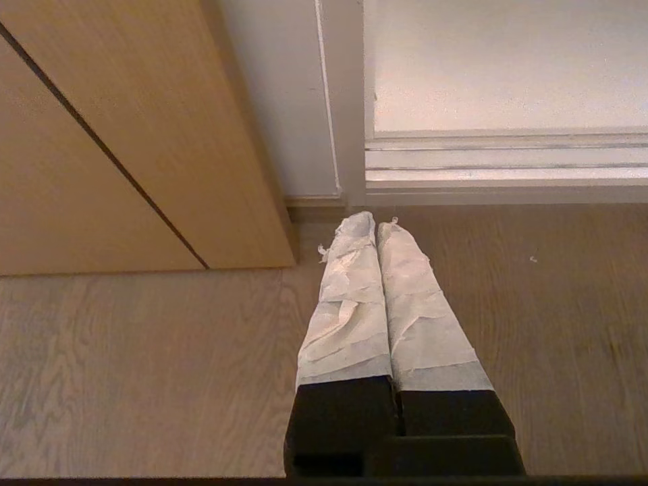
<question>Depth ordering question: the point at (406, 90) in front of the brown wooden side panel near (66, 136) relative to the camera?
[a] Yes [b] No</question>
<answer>b</answer>
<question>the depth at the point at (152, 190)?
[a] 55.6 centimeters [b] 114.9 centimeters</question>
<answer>a</answer>
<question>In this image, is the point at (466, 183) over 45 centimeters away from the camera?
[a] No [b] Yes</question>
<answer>b</answer>
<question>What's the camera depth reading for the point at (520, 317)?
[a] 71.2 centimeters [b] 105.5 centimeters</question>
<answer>a</answer>
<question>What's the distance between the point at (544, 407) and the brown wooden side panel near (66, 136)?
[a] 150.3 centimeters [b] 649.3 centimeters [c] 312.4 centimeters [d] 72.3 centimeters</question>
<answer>d</answer>
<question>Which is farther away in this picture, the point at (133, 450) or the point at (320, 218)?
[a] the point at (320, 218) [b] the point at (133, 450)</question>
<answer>a</answer>
